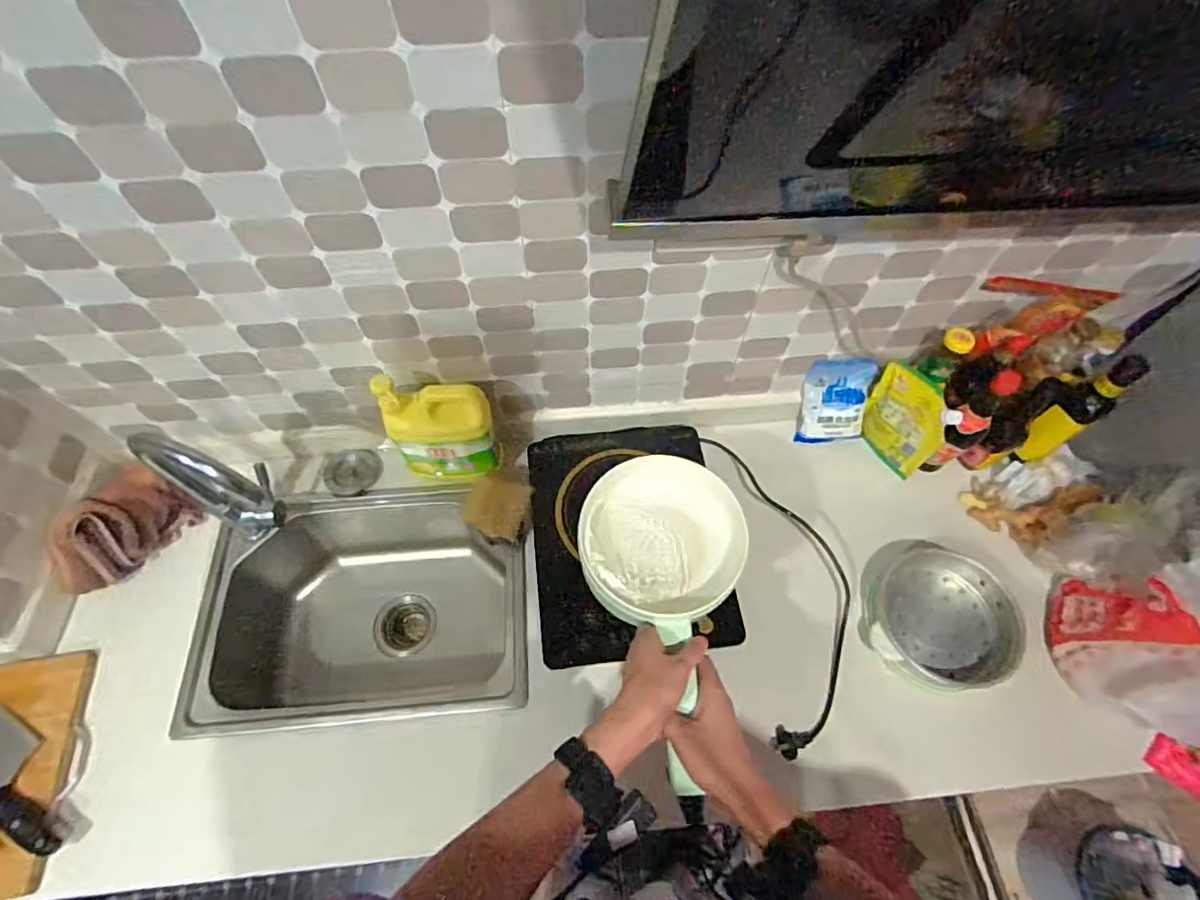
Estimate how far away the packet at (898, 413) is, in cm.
88.8
